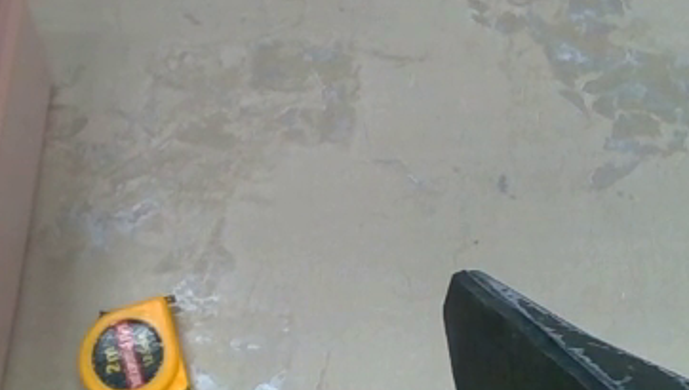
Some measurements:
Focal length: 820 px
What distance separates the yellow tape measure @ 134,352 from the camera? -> 44.5 cm
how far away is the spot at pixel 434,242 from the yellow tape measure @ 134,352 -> 18.5 cm
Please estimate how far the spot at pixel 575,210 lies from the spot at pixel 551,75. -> 9.6 cm
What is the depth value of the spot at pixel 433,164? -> 52.1 cm
